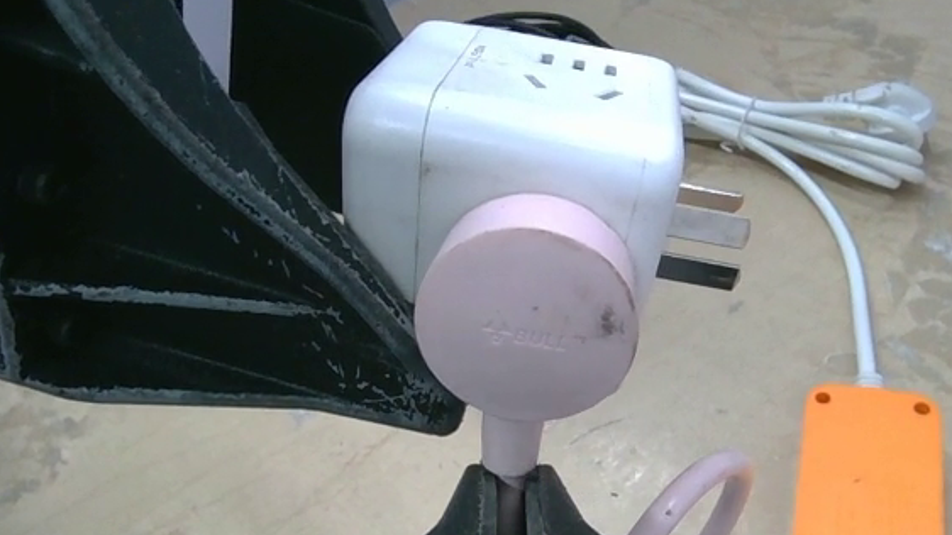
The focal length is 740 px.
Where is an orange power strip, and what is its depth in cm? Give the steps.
Pixel: (868, 529)
Edge pixels: (798, 480), (942, 484)
Apparent span = sqrt((942 - 798)^2 + (484 - 480)^2) = 144 px
Real span: about 5.0 cm
Distance = focal length * real span / apparent span = 740 * 5.0 / 144 = 25.7 cm
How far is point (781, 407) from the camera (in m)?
0.332
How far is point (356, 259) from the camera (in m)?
0.123
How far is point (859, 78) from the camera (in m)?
0.466
